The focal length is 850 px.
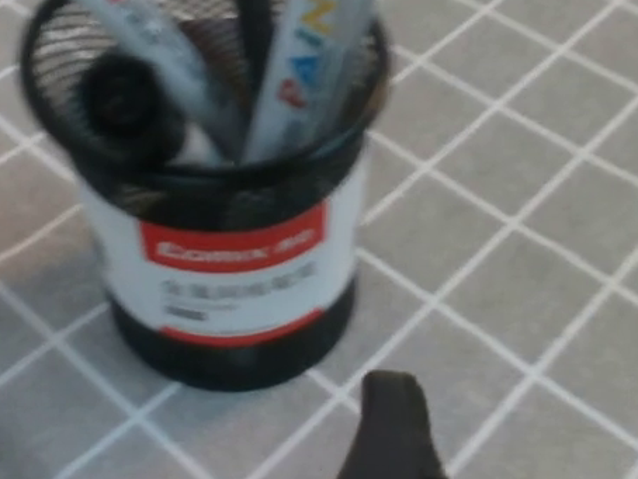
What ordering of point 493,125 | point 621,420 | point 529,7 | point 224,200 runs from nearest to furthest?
point 224,200, point 621,420, point 493,125, point 529,7

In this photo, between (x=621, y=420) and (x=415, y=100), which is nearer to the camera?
(x=621, y=420)

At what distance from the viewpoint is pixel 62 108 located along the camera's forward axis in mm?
204

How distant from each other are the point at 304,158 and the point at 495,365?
111 millimetres

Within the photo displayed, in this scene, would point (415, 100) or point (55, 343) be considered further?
point (415, 100)

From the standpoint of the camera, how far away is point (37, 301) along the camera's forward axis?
0.930 feet

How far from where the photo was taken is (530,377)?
0.889 feet

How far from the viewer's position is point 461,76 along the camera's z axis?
0.36 metres

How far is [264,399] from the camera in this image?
26.3cm

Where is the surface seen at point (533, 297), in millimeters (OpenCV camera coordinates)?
(72, 20, 290)

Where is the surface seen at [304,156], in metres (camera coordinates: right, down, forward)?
(-0.003, -0.020, 0.200)

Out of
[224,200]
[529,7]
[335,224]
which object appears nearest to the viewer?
[224,200]

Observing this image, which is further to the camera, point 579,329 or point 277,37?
point 579,329

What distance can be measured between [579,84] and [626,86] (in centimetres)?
1.9

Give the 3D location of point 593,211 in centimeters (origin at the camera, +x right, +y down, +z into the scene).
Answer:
(10.0, -1.0, 31.5)

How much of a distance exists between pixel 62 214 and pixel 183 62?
0.10 m

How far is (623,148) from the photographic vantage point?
335 mm

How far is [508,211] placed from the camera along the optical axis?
1.030 ft

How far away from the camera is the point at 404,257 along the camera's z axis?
0.981ft

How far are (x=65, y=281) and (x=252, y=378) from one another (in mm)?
78

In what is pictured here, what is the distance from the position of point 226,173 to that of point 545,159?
174 millimetres

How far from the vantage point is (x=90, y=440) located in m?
0.25

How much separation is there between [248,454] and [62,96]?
0.12m
